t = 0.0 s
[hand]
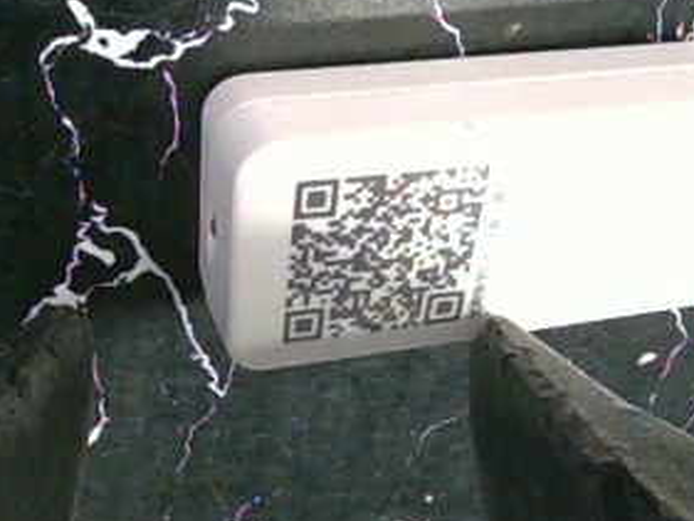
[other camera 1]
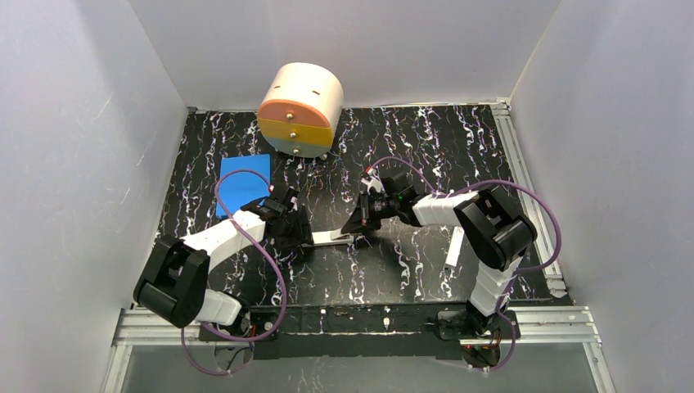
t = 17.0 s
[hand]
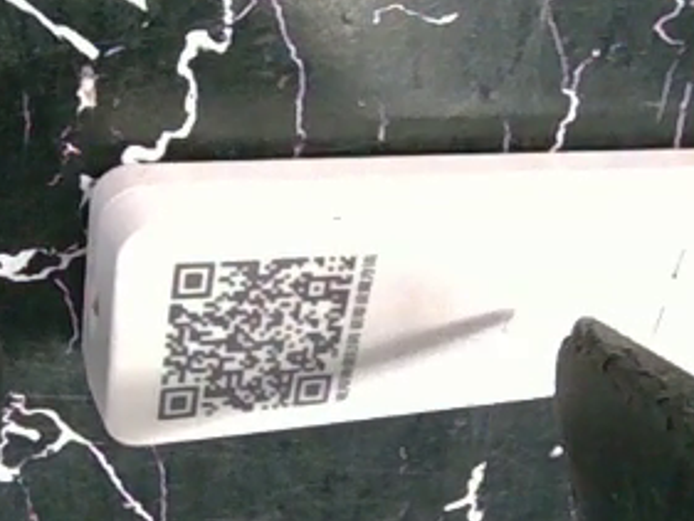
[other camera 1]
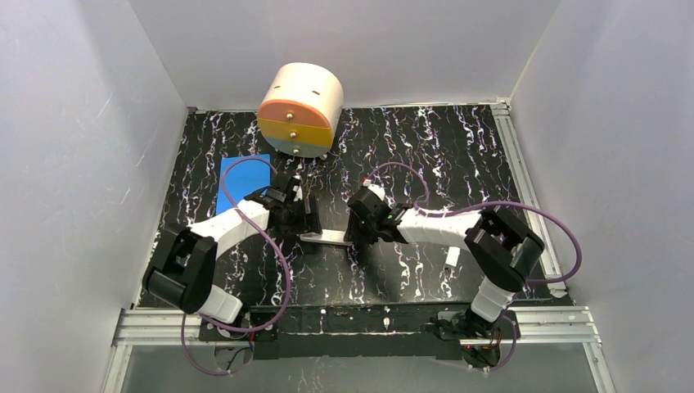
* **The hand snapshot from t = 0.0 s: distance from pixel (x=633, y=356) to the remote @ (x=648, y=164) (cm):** 7
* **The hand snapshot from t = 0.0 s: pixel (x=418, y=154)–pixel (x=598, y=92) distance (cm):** 3
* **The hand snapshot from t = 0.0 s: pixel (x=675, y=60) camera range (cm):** 15
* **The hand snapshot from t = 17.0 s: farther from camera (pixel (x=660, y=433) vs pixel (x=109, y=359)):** pixel (x=109, y=359)
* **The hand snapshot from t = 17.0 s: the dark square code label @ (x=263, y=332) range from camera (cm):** 14
